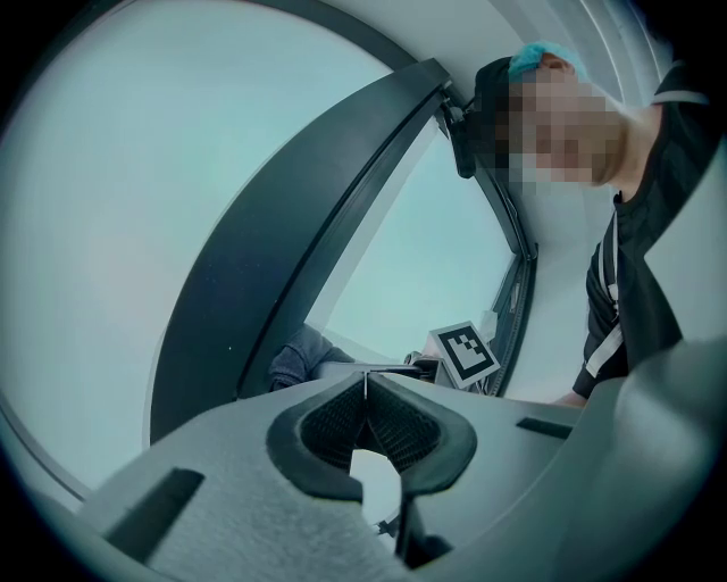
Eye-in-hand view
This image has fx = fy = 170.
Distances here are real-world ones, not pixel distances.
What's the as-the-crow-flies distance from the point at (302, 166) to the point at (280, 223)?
6.1 cm

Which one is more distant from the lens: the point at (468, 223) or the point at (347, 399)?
the point at (468, 223)

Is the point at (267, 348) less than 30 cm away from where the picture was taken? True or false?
true

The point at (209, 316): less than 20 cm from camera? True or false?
true

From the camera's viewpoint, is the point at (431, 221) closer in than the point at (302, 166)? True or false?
false

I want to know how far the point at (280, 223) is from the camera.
13.5 cm

